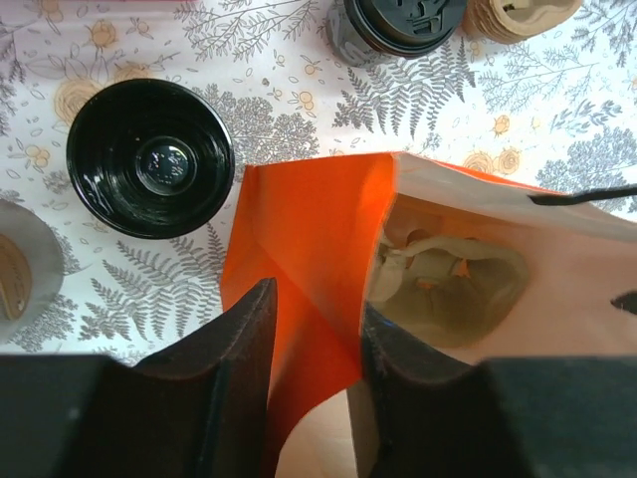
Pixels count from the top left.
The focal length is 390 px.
teleop here, will the black cup at (151, 154) fit between the pads at 52 millimetres open? Return JSON.
Answer:
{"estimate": false}
Estimate how far from the lens the black cup at (151, 154) is. Report lengths in millimetres. Return JSON.
Answer:
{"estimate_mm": 300}
